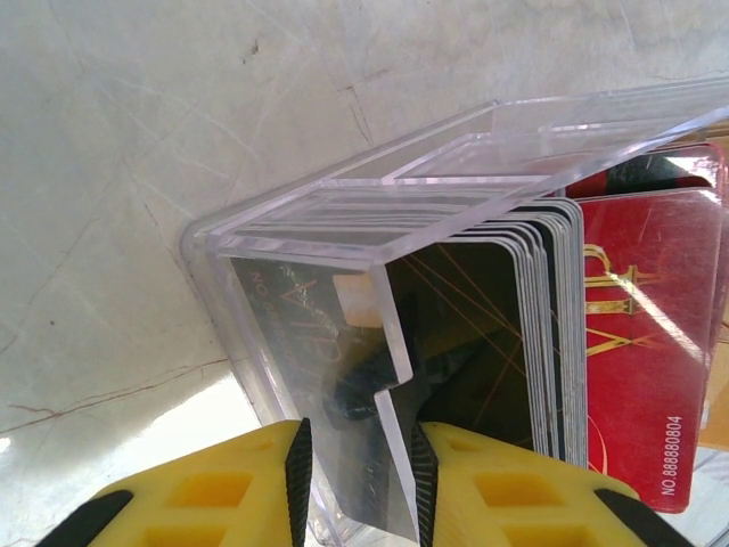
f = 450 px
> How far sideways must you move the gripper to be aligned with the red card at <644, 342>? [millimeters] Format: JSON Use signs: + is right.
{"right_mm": 58}
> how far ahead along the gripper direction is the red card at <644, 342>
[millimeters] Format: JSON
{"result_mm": 7}
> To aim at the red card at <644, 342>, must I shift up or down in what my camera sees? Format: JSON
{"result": "up"}
